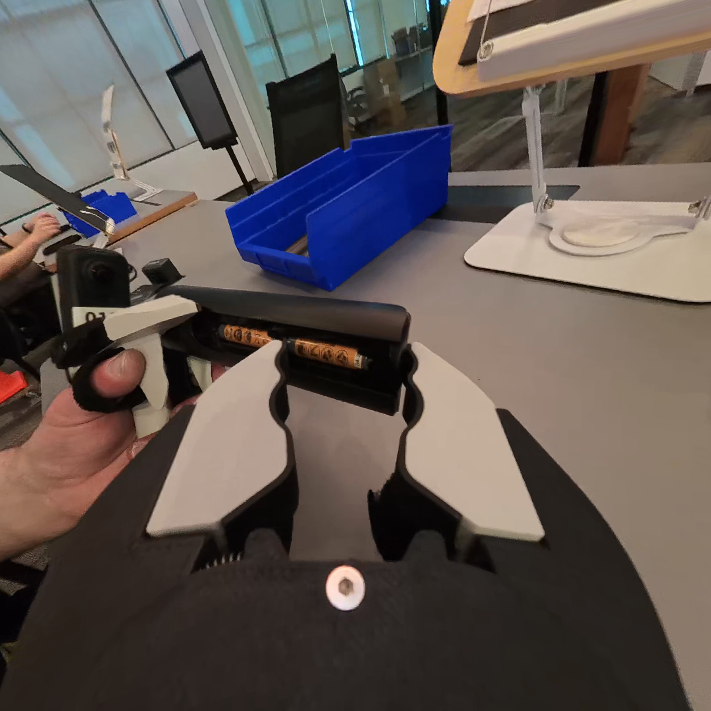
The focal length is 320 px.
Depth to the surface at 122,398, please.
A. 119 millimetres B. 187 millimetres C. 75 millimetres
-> B. 187 millimetres
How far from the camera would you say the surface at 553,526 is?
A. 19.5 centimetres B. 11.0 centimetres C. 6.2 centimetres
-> C. 6.2 centimetres
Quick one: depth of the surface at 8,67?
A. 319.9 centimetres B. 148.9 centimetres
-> A. 319.9 centimetres
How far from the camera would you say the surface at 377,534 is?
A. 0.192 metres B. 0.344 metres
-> A. 0.192 metres
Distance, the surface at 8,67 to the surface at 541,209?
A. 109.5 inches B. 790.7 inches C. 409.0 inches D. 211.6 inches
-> D. 211.6 inches
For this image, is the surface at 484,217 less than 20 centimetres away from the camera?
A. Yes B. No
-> B. No
